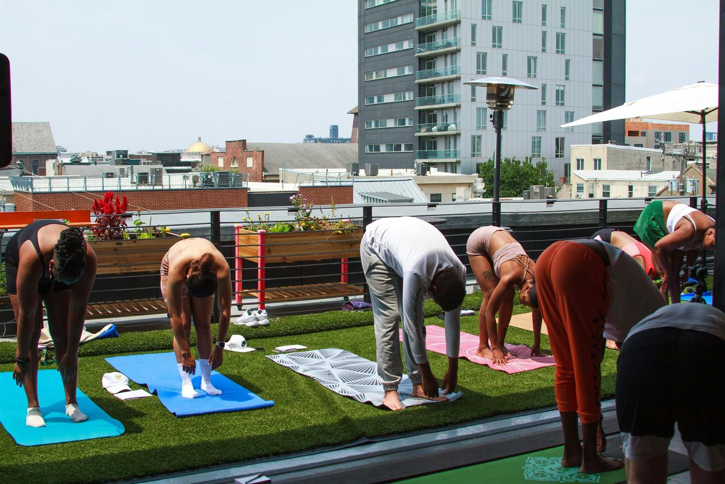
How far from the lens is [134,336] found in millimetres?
7340

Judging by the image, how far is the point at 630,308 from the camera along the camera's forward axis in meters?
3.64

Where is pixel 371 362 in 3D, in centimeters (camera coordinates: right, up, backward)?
(9, -111, -650)

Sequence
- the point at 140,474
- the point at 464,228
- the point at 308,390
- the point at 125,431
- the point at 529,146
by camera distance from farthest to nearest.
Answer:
the point at 529,146
the point at 464,228
the point at 308,390
the point at 125,431
the point at 140,474

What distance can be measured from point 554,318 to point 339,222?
19.3 ft

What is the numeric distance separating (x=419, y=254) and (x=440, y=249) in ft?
0.49

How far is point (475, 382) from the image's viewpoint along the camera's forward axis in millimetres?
5863

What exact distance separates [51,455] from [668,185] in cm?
3959

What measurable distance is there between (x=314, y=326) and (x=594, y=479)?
4504 mm

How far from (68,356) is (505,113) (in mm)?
56175

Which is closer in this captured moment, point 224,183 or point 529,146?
point 224,183

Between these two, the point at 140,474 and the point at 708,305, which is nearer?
the point at 708,305

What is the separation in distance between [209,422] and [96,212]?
14.9 ft

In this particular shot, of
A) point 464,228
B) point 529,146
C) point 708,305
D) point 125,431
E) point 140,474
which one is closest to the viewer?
point 708,305

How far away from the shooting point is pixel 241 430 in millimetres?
4703

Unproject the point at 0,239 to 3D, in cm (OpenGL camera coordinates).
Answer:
(-358, 3, -698)

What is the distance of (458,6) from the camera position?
57.7 m

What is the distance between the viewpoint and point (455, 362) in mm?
5156

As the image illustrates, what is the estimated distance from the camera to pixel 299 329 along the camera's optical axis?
25.7 feet

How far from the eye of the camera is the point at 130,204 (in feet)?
116

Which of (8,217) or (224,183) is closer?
(8,217)

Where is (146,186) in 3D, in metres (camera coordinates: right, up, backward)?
(-11.39, 2.95, -37.16)

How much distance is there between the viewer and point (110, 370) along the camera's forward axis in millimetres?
6320
